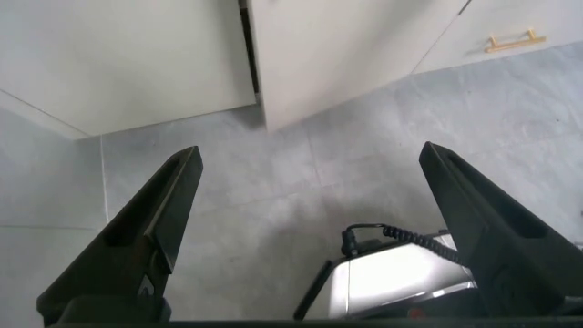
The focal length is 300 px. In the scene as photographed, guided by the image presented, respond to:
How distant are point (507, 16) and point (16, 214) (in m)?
1.040

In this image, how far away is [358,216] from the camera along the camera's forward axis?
80.4 centimetres

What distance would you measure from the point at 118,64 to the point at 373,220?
26.90 inches

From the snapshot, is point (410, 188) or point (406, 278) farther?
point (410, 188)

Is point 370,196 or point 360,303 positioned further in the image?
point 370,196

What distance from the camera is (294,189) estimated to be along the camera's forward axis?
0.817m

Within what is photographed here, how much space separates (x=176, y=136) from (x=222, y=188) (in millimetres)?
199

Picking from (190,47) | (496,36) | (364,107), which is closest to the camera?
(190,47)

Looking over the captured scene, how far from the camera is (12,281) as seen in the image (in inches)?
18.87

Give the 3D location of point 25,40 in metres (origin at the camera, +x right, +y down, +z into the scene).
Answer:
(-0.363, -0.178, 0.401)

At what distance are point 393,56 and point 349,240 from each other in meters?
0.414

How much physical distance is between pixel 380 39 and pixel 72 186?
2.401 ft

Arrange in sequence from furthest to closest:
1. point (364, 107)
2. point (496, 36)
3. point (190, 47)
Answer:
point (364, 107) → point (496, 36) → point (190, 47)

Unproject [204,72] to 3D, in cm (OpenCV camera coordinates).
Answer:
(-16.3, -18.7, 56.8)

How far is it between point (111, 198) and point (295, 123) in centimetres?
54.1

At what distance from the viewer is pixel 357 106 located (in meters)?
0.875

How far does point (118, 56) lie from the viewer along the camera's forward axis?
0.473m

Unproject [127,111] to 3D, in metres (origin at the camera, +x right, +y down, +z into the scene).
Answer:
(-0.351, -0.124, 0.635)

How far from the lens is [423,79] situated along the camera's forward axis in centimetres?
90.1

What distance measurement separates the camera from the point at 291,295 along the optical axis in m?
0.757

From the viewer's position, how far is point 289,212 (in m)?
0.804

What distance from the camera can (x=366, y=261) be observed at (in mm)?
543

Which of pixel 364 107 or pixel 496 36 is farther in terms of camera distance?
pixel 364 107
